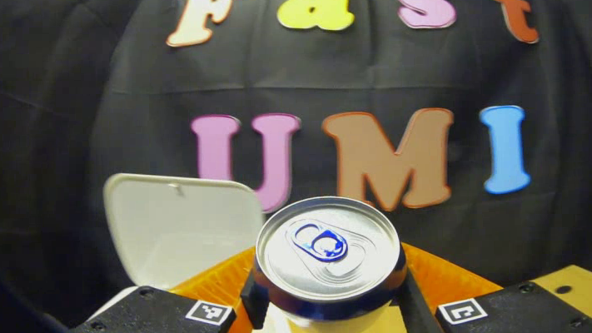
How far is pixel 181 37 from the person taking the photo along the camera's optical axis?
0.706 meters

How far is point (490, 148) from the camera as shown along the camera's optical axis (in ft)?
1.776

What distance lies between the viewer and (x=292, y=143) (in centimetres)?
64.1

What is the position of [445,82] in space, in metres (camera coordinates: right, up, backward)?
(0.378, 0.233, -0.557)

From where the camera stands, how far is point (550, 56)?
0.455m

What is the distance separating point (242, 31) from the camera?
0.676 metres

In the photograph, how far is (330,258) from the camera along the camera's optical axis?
0.346 feet

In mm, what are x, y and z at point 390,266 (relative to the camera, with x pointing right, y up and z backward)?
(37, -50, -99)

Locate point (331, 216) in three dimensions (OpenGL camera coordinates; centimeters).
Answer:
(1.6, -2.6, -12.0)

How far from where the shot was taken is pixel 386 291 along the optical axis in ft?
0.329

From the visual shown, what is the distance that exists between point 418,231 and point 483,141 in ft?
1.022

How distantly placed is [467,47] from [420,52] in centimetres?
14.9

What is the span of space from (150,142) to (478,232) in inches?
38.67

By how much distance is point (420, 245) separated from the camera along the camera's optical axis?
615 millimetres

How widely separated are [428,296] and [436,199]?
0.585 m

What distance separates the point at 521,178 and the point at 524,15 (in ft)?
2.056

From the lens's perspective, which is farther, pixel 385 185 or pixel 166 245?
pixel 385 185

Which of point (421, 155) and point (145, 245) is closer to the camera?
point (145, 245)

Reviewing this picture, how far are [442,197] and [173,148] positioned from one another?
0.747m

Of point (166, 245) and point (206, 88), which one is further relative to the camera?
point (206, 88)

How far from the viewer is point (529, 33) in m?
0.480
